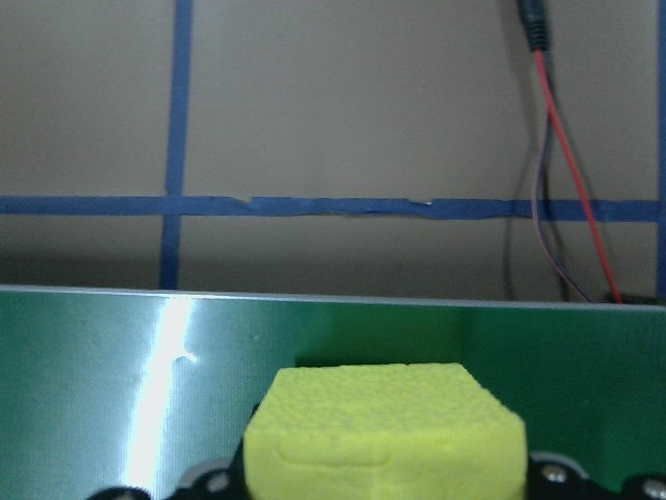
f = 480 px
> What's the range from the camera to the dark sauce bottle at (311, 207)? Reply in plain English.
No dark sauce bottle in view, so I can't say.
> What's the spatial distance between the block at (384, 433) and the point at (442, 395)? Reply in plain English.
Close to 3.0 centimeters.
